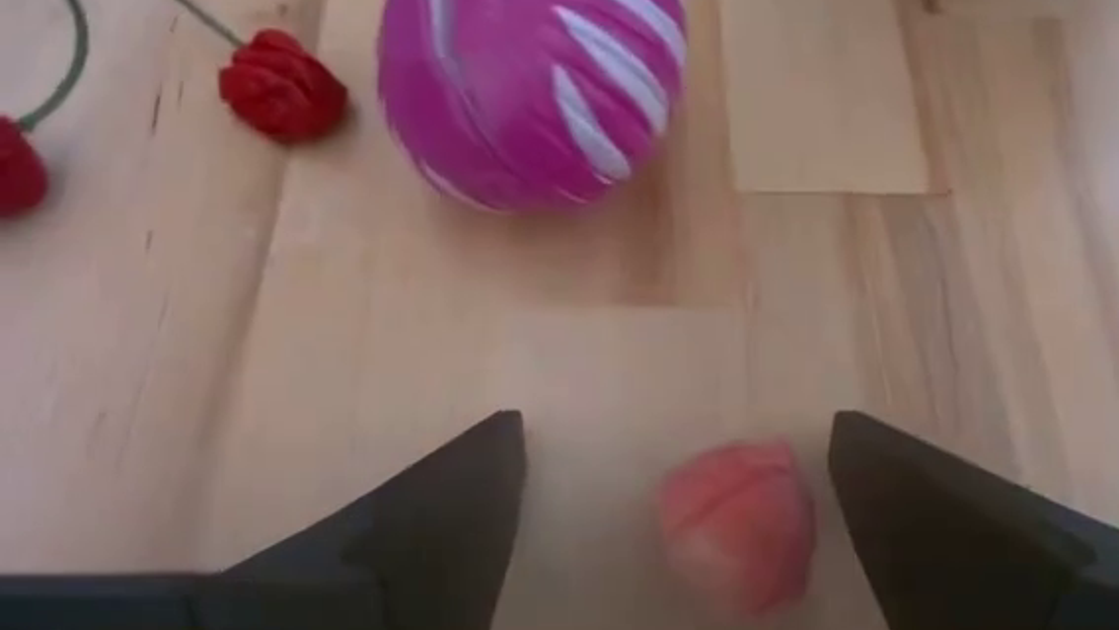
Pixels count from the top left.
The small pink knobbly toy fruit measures 2.4 cm across.
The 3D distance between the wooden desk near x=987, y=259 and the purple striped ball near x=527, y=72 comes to 9.1 cm.
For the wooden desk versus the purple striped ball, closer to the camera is the purple striped ball.
